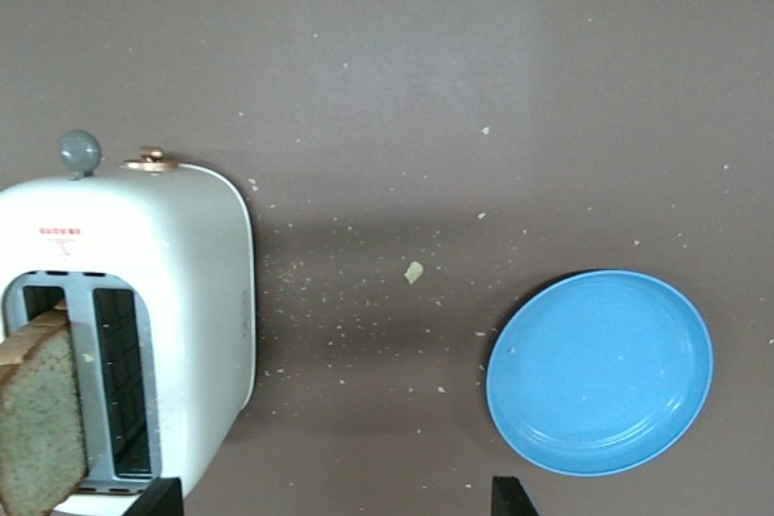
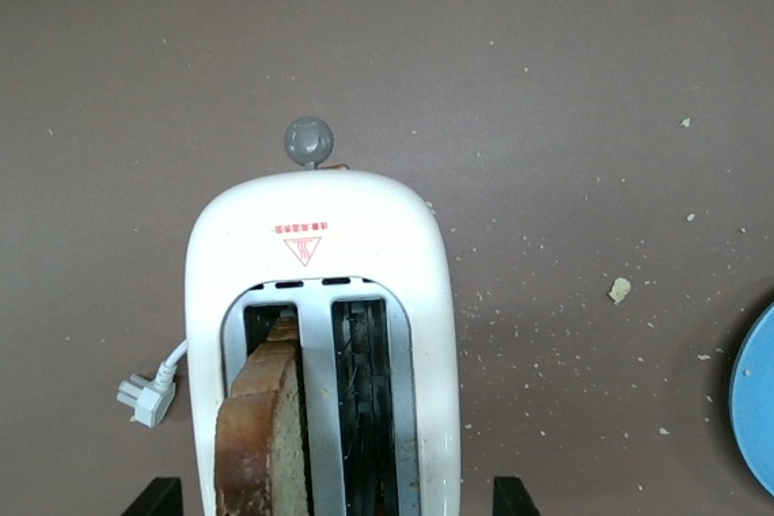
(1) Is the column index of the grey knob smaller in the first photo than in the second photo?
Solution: yes
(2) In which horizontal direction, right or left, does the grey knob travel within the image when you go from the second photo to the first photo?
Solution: left
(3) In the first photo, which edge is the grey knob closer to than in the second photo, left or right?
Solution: left
